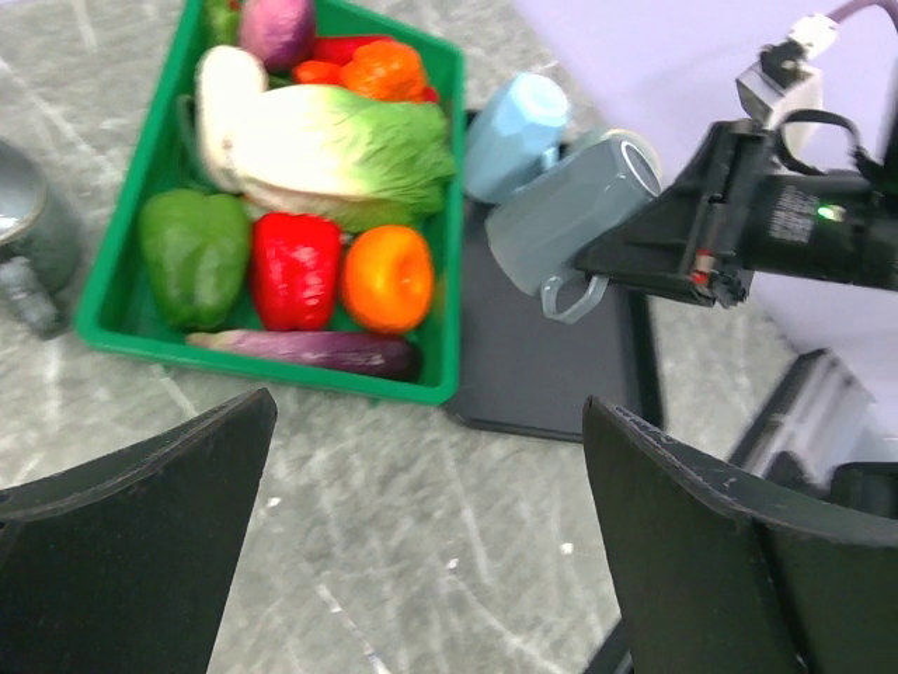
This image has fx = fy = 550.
### Pushing the mug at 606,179 from its left side in the image, would it travel toward the middle or the edge of the photo?
the edge

### For a person facing the camera, which one is on their right, the red pepper at 298,249 or the mug?
the red pepper

### From the camera's perspective, if the gripper moves sideways to knock the green pepper at 194,232 aside, is the gripper side farthest from the green pepper at 194,232 its right or left?
right

### Which side of the red pepper at 298,249 do I put my fingers on to slide it farther from the gripper, right or left, in the camera view?
right

### To set a sponge in the opposite half of the image from the green pepper at 194,232, should the robot put it in the left or right half?
right

